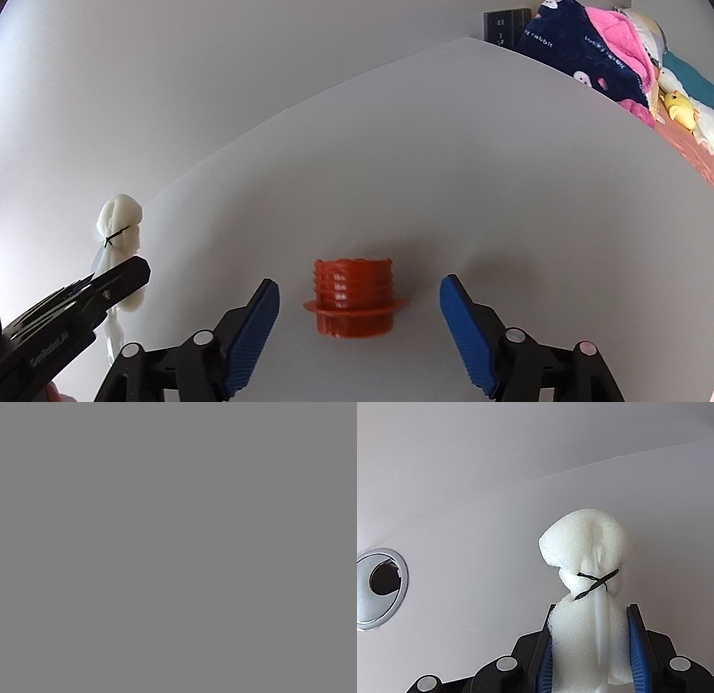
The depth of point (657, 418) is 25.4 cm.
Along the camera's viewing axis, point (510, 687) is 7.3 cm out.
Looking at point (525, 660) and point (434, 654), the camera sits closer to point (525, 660).
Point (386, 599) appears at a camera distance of 15.8 cm.
